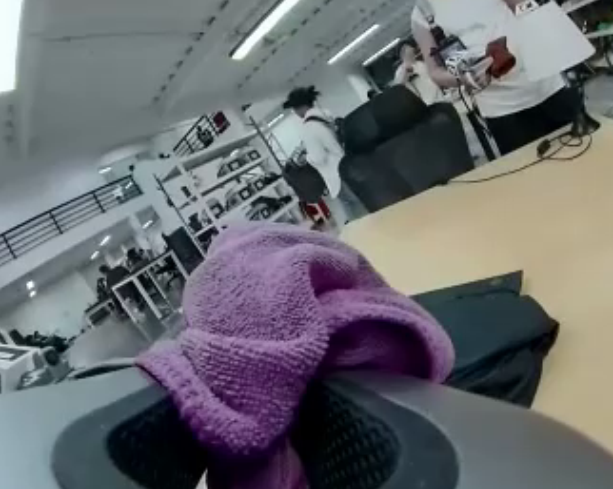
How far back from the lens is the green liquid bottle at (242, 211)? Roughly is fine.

I don't see the green liquid bottle anywhere in the frame.

i need the depth for the cloth at (269, 332)
Roughly is fine.

It's about 8 centimetres away.

Is the point at (370, 147) further away from the camera than the point at (29, 94)? Reply YES or NO.

NO

